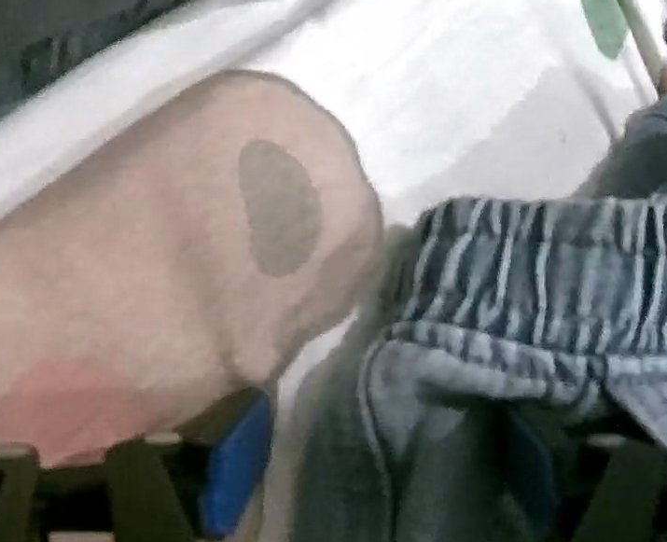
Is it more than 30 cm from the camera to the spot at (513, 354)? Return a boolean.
false
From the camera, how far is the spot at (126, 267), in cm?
About 16 cm from the camera.
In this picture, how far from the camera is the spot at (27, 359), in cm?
14 cm from the camera.
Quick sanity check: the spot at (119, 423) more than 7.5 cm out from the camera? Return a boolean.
true
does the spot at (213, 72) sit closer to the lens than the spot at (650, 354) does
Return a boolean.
false
